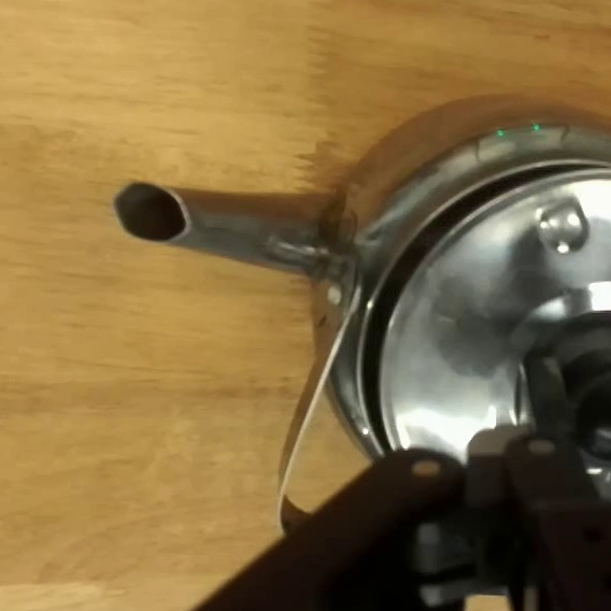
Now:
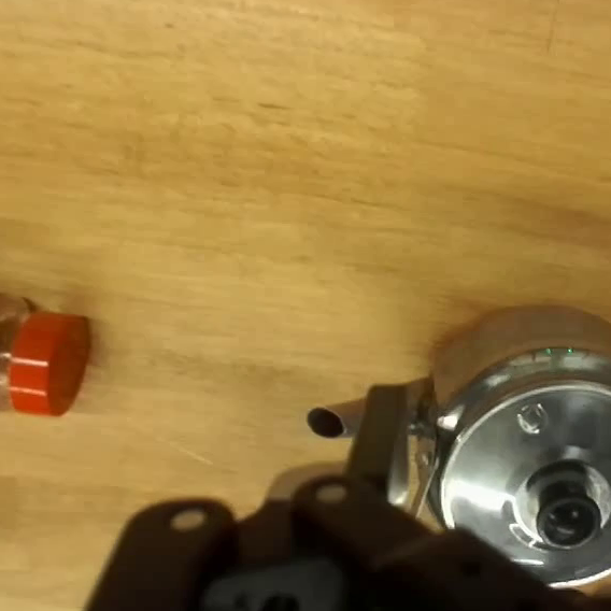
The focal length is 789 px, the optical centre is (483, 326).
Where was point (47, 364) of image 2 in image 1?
out of view
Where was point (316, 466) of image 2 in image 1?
[140, 304]
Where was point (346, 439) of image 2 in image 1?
[187, 247]
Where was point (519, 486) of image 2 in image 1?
moved
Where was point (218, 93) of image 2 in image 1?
out of view
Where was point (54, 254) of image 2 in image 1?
out of view
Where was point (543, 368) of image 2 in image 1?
moved
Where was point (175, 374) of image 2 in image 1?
out of view
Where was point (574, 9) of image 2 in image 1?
out of view
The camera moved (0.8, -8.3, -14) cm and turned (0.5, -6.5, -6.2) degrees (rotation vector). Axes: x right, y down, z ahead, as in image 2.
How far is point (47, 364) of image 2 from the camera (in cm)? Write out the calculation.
Match in image 1: out of view, so can't triangulate
Depth ≈ 31.8 cm
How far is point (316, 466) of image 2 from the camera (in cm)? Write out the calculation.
Match in image 1: (140, 304)
Lens distortion: small
Corrected for the turn = (140, 304) rotated by (-0.5, 6.5, 6.2) degrees = (246, 281)
Parallax in y = 281 - 466 = -185 px
Pixels from centre = 281 - 326 = -45 px
Depth = (focal length · move down - pixels from centre · move ahead) / parallax = (789 · (-8.3) - (-45) · (-14)) / (-185) = (-6548.7 - 630) / (-185) = -7178.7 / (-185) = 38.8 cm
